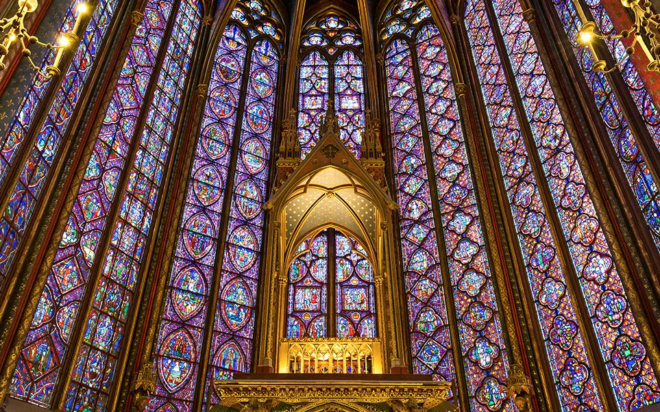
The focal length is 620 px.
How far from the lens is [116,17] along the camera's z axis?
12440 millimetres

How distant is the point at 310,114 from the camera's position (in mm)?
16343

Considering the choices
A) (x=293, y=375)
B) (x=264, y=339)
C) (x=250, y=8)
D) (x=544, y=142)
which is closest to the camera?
(x=293, y=375)

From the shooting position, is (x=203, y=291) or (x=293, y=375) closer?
(x=293, y=375)

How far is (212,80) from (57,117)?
5.51 meters

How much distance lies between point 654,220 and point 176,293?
8691 millimetres

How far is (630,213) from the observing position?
9506 millimetres

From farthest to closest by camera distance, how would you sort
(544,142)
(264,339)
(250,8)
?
1. (250,8)
2. (544,142)
3. (264,339)

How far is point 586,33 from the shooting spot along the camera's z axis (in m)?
6.10

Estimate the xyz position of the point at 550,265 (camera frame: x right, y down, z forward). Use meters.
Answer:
(4.04, 1.09, 11.50)

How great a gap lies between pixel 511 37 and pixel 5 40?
37.6 ft

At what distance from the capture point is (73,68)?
437 inches

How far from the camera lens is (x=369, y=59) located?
54.3 ft

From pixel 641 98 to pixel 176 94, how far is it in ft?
32.1

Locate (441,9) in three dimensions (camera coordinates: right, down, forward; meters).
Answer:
(2.91, -5.12, 16.00)

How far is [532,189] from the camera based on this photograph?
40.5 ft

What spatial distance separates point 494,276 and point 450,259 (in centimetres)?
144

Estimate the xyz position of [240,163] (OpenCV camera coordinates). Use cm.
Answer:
(-217, -103, 1496)

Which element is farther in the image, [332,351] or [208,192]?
[208,192]

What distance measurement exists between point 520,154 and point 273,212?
539 centimetres

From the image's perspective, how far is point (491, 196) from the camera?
42.5ft

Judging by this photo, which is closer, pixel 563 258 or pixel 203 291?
pixel 563 258

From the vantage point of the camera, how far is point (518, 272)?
469 inches
